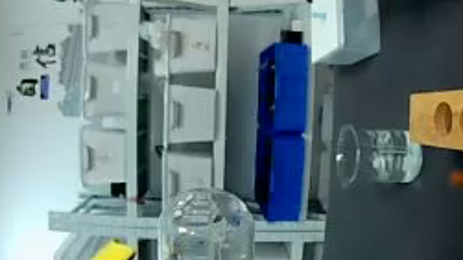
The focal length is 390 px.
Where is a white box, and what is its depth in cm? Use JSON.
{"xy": [190, 106], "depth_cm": 173.8}
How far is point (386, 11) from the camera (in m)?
0.448
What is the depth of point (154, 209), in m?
2.060
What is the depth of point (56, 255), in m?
1.974
